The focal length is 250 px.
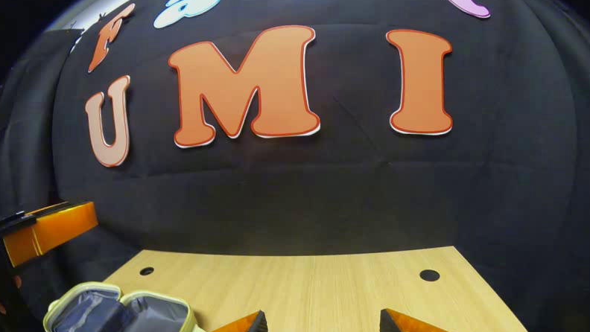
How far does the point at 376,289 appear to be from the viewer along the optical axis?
45.6 cm

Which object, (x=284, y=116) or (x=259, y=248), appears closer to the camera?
(x=284, y=116)

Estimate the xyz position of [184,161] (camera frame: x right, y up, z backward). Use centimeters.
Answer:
(-29.2, 2.3, -59.0)

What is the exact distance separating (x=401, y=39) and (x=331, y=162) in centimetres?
39.0

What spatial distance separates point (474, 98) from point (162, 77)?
0.789m

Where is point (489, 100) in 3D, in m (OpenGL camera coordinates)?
(0.494, 0.231, -0.459)

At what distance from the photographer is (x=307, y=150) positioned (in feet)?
1.818

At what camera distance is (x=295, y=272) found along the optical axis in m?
0.577

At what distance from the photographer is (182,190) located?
62.1 cm

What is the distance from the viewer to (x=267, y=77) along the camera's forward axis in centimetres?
50.3

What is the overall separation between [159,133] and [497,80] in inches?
35.96

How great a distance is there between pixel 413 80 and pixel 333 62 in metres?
0.188

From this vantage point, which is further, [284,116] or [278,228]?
[278,228]

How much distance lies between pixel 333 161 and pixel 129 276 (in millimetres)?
753

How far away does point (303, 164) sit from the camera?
0.566m

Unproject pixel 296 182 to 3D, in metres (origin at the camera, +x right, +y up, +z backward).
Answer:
(0.004, -0.046, -0.583)

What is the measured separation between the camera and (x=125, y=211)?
0.662 meters

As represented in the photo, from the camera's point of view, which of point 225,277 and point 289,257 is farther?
point 289,257

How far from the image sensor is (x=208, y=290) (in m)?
0.508

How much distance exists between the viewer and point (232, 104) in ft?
1.730

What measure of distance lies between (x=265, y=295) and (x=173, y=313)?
0.230m
